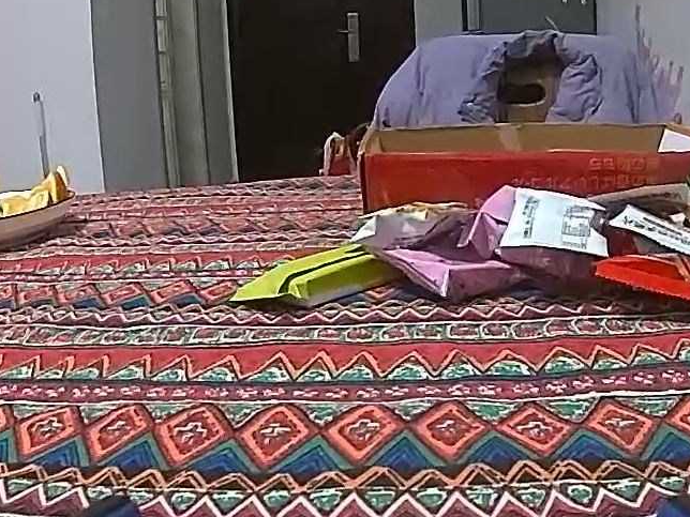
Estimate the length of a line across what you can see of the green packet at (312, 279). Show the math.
Real size ≈ 9.5 cm
Edges: (240, 302), (380, 259)
Size in the image = √((380 - 240)² + (302 - 259)²) = 146 px
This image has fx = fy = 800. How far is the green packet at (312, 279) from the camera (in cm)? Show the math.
Distance from the camera = focal length · real size / size in the image = 800 · 9.5 / 146 = 52.1 cm
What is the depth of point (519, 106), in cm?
152.3
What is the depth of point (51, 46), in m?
2.72
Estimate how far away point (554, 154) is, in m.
0.61
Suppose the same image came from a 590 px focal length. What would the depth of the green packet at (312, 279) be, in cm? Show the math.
Distance from the camera = focal length · real size / size in the image = 590 · 9.5 / 146 = 38.4 cm
